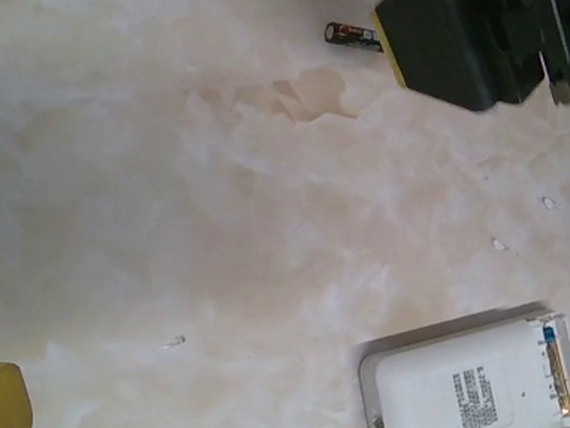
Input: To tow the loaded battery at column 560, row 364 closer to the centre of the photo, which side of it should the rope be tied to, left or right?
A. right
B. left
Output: B
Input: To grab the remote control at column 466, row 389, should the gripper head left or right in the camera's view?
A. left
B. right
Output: B
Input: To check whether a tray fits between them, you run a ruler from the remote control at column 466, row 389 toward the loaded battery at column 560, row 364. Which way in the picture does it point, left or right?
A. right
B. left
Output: A
